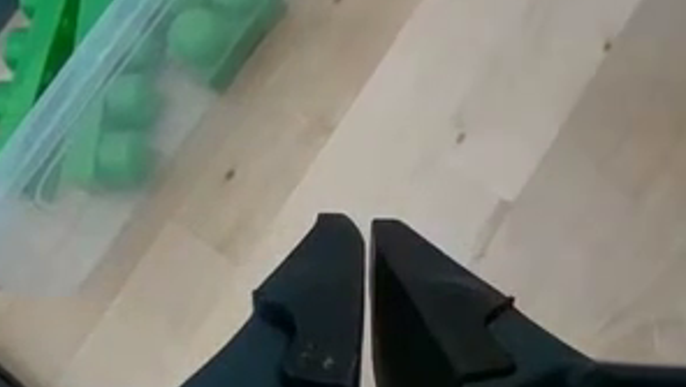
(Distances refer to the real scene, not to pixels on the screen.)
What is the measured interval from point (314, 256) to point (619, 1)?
1.118 ft

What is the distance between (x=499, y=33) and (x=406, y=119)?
6.5cm

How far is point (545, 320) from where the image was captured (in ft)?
1.168

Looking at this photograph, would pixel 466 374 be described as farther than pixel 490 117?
No

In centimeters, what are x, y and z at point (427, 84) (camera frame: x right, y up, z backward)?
(4.2, 5.6, -38.7)

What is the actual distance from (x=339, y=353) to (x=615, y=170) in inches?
12.75

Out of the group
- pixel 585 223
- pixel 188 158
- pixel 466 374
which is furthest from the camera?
pixel 188 158

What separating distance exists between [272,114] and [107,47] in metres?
0.150

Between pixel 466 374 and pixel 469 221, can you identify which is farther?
pixel 469 221

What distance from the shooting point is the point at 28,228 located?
31.0cm

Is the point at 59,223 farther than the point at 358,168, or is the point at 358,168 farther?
the point at 358,168

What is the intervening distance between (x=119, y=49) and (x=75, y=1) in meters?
0.163

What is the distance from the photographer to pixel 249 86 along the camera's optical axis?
40.2 centimetres

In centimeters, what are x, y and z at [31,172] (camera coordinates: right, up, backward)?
(-10.9, 0.7, -25.3)

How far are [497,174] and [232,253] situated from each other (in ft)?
0.448

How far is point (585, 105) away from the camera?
0.373 metres

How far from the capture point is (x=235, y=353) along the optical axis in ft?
0.220

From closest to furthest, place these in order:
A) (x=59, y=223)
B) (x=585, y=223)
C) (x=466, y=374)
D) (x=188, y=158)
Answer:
(x=466, y=374), (x=59, y=223), (x=585, y=223), (x=188, y=158)

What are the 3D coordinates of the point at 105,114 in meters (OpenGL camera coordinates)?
(-0.101, 0.033, -0.309)

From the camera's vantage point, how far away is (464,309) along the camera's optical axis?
74mm

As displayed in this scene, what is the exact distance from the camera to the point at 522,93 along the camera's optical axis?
379mm

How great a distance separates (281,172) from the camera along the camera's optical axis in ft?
1.275

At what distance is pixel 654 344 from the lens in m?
0.348
